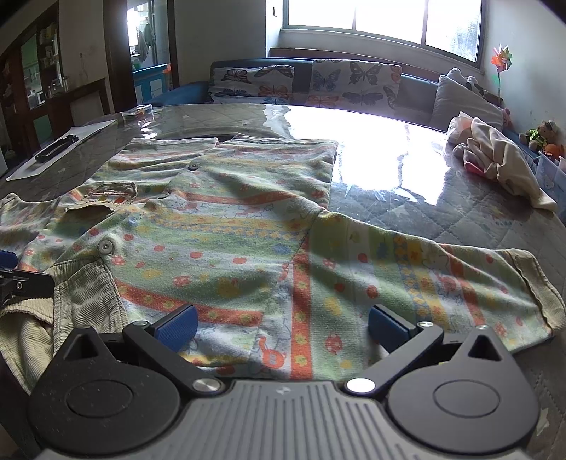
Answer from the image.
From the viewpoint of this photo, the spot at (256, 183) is 0.259 meters away.
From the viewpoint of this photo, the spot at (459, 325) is 0.144 meters away.
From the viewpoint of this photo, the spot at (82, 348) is 0.068 meters away.
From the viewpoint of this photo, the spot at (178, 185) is 0.264 meters away.
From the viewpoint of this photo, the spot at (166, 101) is 1.265 meters away.
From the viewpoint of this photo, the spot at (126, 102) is 2.108 meters away.
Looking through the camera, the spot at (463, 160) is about 0.337 meters away.
